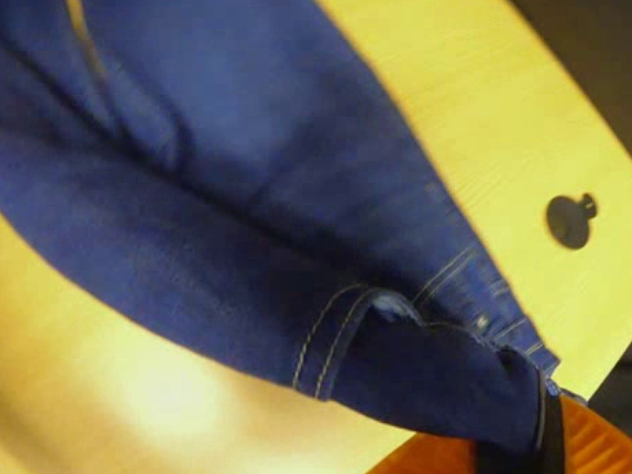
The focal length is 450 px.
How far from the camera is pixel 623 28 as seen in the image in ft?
0.889

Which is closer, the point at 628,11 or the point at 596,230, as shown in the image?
the point at 628,11

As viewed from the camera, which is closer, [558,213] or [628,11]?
[628,11]

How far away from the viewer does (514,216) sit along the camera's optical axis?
34.3 cm

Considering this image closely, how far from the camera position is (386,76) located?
0.348m

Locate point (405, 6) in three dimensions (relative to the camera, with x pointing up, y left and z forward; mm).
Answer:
(249, -66, 365)

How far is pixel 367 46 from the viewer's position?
35.0cm

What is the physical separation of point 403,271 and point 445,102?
0.175m

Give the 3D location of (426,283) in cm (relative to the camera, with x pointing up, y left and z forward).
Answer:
(-3.7, -7.6, 29.9)

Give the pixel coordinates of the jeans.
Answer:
[210, 111]

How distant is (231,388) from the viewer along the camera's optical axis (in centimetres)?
27.9

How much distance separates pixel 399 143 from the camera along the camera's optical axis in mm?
318

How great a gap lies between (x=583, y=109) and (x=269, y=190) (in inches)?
13.31

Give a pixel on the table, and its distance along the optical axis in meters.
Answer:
(401, 3), 0.365 meters

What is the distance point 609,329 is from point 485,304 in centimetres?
15.6

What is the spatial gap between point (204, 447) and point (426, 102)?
349 mm

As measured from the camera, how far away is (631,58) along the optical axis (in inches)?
11.31

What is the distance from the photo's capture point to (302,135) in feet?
0.971
